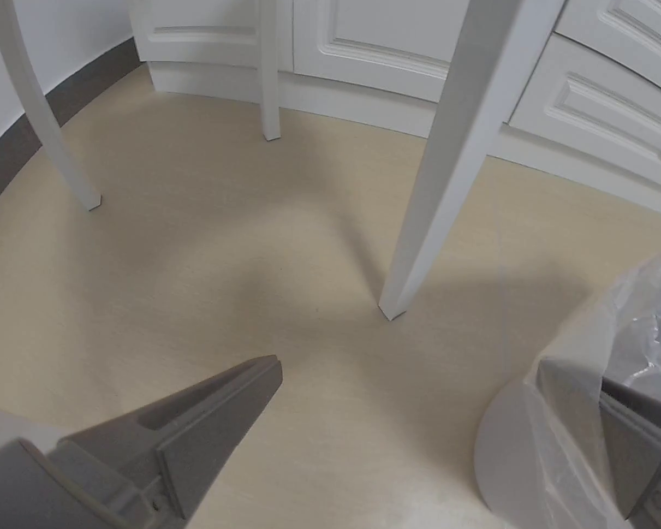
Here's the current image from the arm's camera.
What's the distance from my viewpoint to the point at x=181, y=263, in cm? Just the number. 36.4
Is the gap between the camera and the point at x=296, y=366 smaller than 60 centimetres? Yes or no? yes
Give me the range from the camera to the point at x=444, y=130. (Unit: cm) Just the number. 11.9
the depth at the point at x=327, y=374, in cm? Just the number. 29.6
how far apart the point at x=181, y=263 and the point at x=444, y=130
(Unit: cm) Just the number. 35.4
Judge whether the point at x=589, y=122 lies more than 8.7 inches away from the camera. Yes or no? yes
